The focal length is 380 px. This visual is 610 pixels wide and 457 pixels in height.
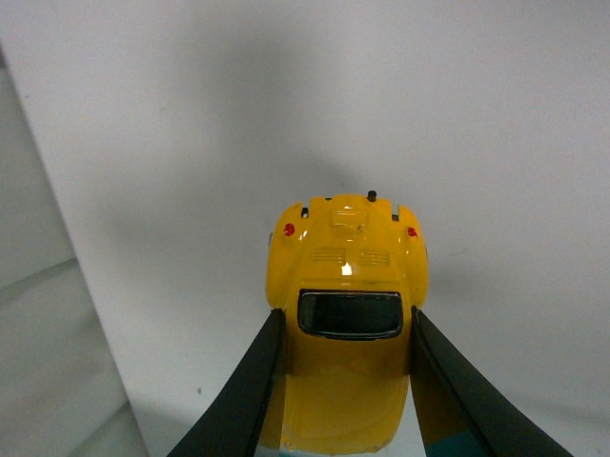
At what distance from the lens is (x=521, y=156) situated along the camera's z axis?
14.8cm

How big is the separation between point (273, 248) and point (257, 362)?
1.30 inches

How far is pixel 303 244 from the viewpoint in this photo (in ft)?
0.318

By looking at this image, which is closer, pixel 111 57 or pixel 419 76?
pixel 419 76

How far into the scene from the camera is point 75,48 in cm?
20.7

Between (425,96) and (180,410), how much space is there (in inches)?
10.81

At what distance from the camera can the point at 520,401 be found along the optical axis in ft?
0.603

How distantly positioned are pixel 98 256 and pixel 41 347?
2.65 inches

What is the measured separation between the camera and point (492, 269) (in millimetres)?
167

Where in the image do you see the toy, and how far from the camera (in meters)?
(344, 286), 0.089 meters

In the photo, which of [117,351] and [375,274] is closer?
[375,274]

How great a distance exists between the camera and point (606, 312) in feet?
0.513

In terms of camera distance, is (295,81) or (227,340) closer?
(295,81)

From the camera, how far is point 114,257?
0.255 metres

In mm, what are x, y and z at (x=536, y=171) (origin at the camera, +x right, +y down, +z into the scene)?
(91, -24, 148)

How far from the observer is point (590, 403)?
17.2cm

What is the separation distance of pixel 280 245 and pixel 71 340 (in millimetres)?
242

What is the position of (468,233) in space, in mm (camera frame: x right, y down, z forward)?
(71, 0, 165)
